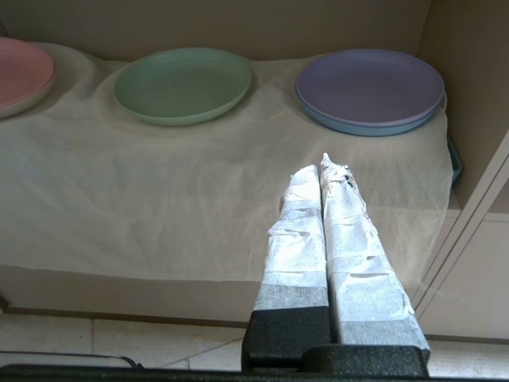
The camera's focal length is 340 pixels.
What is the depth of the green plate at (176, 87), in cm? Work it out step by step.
True span ~ 19.1 cm
Edge pixels: (114, 94), (251, 79)
Apparent span = sqrt((251 - 114)**2 + (94 - 79)**2) = 138 px
Depth = focal length * true span / apparent span = 340 * 19.1 / 138 = 47.1 cm
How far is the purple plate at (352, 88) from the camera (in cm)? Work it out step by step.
True span ~ 19.2 cm
Edge pixels: (296, 88), (444, 88)
Apparent span = 444 - 296 = 148 px
Depth = focal length * true span / apparent span = 340 * 19.2 / 148 = 44.1 cm
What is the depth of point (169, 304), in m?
0.633
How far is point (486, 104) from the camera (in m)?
0.394
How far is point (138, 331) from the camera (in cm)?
70.0
